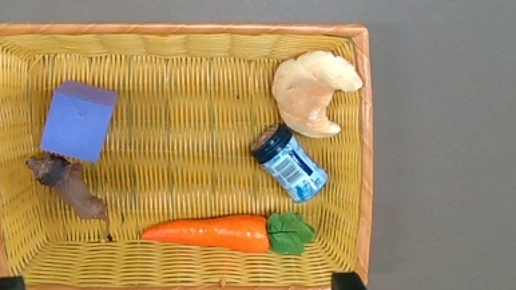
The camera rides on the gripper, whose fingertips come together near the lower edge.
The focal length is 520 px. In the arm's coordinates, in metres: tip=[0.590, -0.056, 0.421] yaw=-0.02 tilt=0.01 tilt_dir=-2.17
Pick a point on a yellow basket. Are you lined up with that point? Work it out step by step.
Yellow basket: at (193, 83)
Going straight down, the gripper lands at: (204, 100)
Offset right in the picture ≈ -0.012 m
Offset up in the picture ≈ 0.019 m
Picture right, in the arm's axes = (cos(yaw), sin(yaw)) = (cos(-0.02), sin(-0.02)) = (1.000, -0.020)
Picture up, in the arm's axes = (-sin(yaw), cos(yaw)) = (0.020, 1.000)
Move = offset right · picture right + offset up · picture up = -0.012 · (1.000, -0.020) + 0.019 · (0.020, 1.000) = (-0.012, 0.019) m
Goal = tip + move = (0.590, -0.056) + (-0.012, 0.019) = (0.578, -0.037) m
Distance to move = √((-0.012)² + 0.019²) = 0.022 m
Lined up (within 0.02 m)? 0.022 ≥ 0.02, so no
